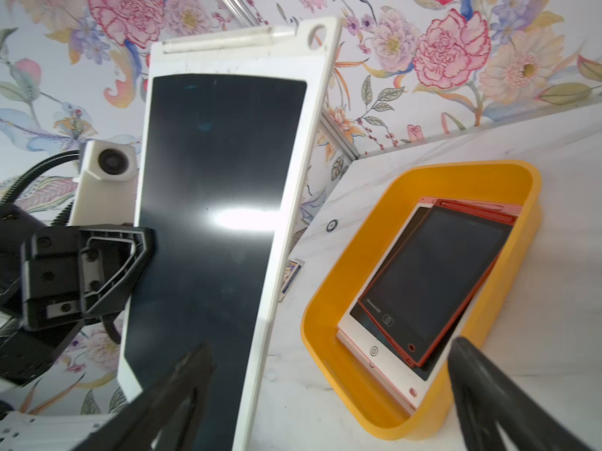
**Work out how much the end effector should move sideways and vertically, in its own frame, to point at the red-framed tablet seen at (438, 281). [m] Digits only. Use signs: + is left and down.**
(-0.150, 0.138)

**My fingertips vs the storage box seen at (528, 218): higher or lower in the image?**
lower

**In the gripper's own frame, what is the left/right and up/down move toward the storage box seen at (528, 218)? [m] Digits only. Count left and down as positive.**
(-0.220, 0.038)

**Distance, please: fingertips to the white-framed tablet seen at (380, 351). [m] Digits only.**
0.293

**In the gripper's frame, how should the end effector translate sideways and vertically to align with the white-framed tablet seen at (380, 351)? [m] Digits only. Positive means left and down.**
(-0.073, 0.225)

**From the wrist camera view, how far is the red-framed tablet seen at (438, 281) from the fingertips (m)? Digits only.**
0.291

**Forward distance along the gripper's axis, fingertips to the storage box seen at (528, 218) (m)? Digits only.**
0.187

